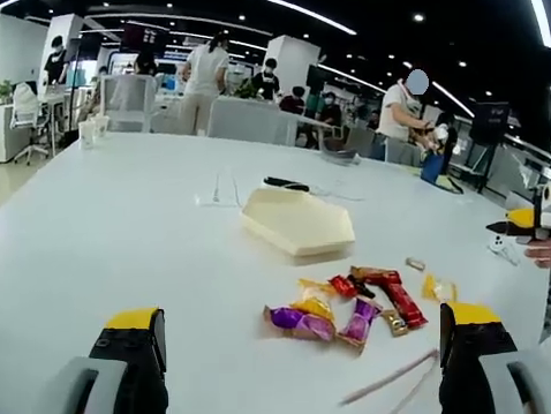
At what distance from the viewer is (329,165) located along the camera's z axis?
98.6cm

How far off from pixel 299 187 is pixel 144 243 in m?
0.409

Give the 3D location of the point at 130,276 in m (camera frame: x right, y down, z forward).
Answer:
(-0.181, 0.087, 0.256)

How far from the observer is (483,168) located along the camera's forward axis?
4.985ft

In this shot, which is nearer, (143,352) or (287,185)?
(143,352)

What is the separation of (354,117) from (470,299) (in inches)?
213.95

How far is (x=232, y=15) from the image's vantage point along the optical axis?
4059 mm

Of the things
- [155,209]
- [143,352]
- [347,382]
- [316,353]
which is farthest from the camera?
[155,209]

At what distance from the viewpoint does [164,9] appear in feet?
11.534

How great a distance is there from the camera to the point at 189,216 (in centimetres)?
41.4

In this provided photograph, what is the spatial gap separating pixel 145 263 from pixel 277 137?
103.5 cm

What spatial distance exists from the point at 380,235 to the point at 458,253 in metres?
0.232

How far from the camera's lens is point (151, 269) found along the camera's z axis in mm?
278

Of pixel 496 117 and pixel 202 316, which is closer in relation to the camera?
pixel 202 316

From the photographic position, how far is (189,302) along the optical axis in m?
0.250

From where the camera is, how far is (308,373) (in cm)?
19.6

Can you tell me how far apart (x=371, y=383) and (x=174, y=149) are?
2.650 feet

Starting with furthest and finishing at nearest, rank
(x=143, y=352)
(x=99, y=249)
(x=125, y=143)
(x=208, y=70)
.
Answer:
(x=208, y=70), (x=125, y=143), (x=99, y=249), (x=143, y=352)

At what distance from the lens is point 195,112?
219.4 centimetres

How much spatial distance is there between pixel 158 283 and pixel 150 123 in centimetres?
193.6

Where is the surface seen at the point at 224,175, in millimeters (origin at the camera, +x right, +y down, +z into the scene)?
(-135, -80, 624)

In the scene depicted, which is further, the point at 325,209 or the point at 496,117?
the point at 496,117

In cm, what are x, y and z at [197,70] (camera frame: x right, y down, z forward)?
(-79.1, -130.8, 202.7)
